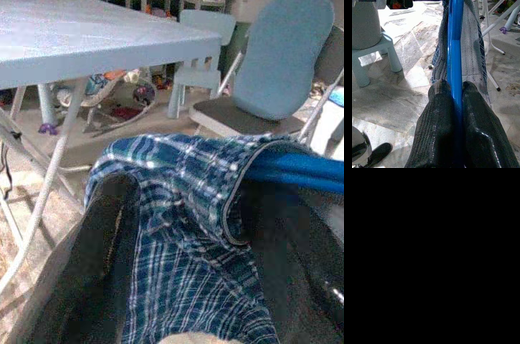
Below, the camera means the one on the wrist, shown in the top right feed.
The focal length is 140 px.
Depth of point 454,97 from the viewer?
7.6 cm
Depth of point 353,92 from the viewer?
98.3 cm
Depth of point 398,67 from the viewer?
106.4 cm
Depth of point 411,33 from the viewer?
134.5 cm
